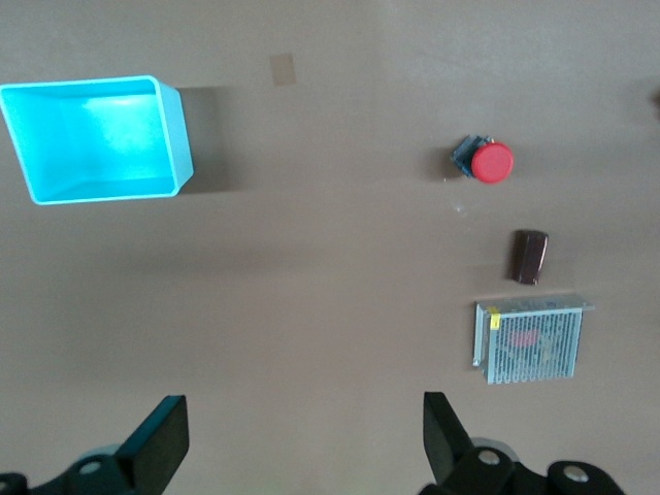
**Question:** Answer this for the image: the cyan box at 98,133 closer to the camera than the red button at 491,162? Reply YES or NO.
**Answer:** NO

**Question:** Find the distance between the spot at pixel 76,443 and the camera. I need it in centimetres. Digits only.
**Answer:** 57.5

**Question:** Which one is closer up, the spot at pixel 618,386 or the spot at pixel 143,15?
**Answer:** spot at pixel 143,15

